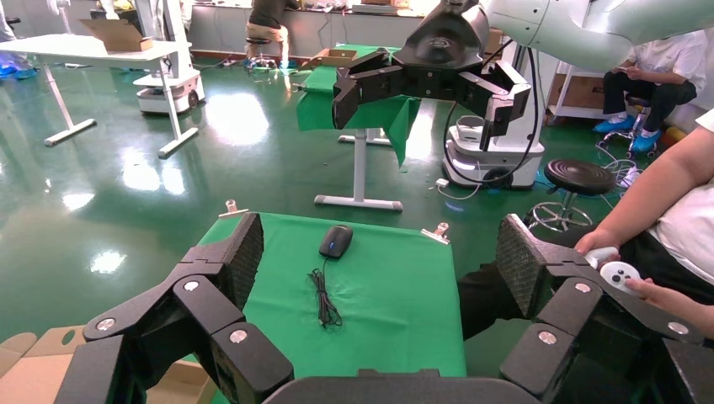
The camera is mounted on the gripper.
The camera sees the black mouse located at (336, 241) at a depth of 0.79 meters.
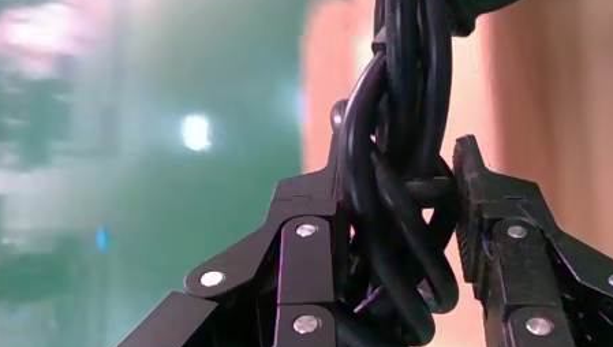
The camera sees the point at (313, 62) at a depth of 0.52 meters.
